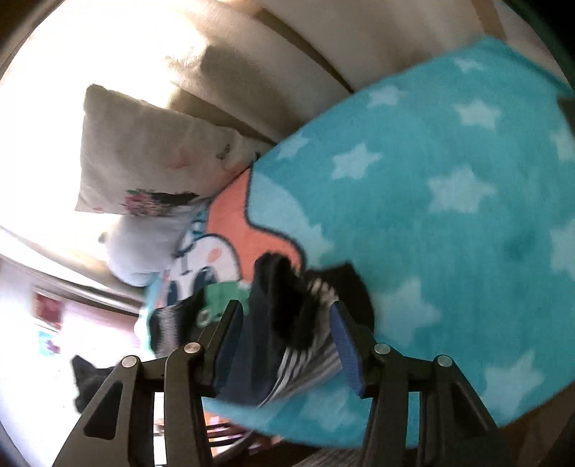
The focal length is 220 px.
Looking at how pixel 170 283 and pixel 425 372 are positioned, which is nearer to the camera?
pixel 425 372

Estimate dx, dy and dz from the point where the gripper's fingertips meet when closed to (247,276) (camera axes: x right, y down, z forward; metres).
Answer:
(-0.055, 0.007, 0.179)

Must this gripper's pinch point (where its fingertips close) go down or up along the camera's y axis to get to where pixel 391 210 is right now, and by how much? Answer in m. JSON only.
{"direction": "up", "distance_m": 0.071}

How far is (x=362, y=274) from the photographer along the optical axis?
0.639ft

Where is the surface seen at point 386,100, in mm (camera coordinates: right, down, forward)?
(140, -201, 234)

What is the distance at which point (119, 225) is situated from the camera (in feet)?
1.513

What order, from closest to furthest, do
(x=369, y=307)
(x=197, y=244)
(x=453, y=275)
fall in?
(x=453, y=275)
(x=369, y=307)
(x=197, y=244)

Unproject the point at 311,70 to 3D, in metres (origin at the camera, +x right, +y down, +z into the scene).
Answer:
(0.038, -0.262, 0.252)

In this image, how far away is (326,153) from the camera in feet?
0.916

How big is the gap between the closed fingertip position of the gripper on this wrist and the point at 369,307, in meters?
0.087

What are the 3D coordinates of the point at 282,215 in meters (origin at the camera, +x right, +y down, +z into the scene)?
(-0.004, -0.042, 0.300)

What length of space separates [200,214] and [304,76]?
14.73 inches

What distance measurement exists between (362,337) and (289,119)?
364 mm

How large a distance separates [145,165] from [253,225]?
0.680ft

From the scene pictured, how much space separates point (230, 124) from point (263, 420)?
44.1 centimetres

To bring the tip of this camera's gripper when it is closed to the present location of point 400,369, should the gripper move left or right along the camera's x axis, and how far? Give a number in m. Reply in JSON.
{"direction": "right", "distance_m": 0.040}

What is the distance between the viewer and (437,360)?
0.204 feet

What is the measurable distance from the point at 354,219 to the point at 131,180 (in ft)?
1.167

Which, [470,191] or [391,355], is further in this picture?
[470,191]

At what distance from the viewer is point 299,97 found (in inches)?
11.71

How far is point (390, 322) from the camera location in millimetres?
161

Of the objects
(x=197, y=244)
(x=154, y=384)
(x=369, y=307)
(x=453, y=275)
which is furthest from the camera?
(x=197, y=244)

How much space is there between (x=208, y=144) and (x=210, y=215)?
16.9 cm

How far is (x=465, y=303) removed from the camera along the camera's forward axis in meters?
0.124

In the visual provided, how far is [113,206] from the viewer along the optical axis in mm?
352

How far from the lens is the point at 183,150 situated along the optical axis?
0.991 feet
